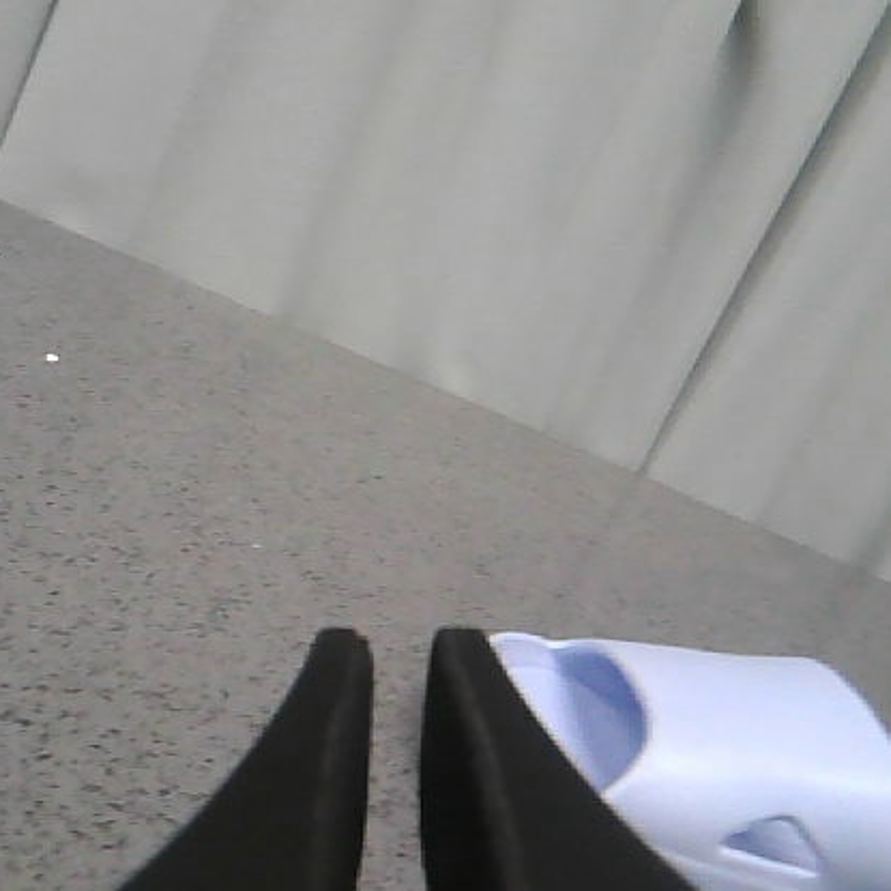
offset from gripper axis to the slipper located at (748,771): Right by 10cm, then down by 12cm.
the slipper located at (748,771) distance from lens: 29cm.
